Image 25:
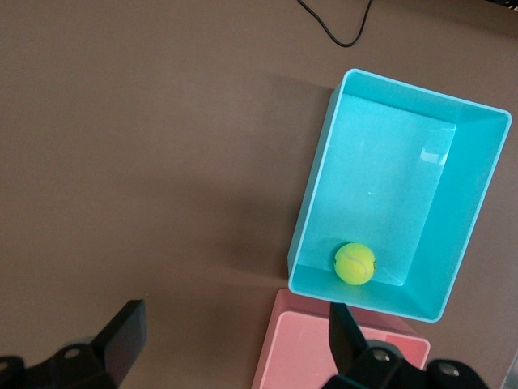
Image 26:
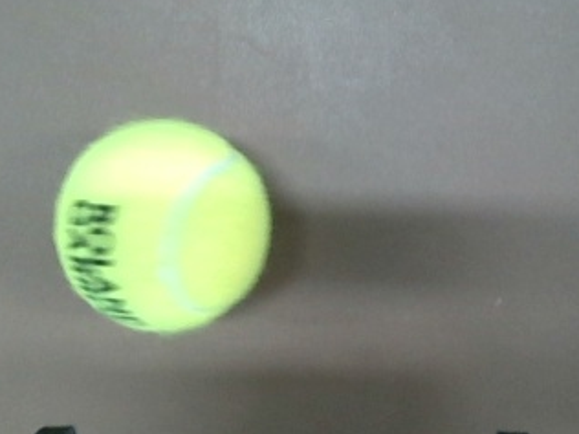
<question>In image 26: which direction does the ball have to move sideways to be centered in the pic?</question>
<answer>Right.</answer>
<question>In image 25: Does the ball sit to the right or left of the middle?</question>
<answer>Right.</answer>
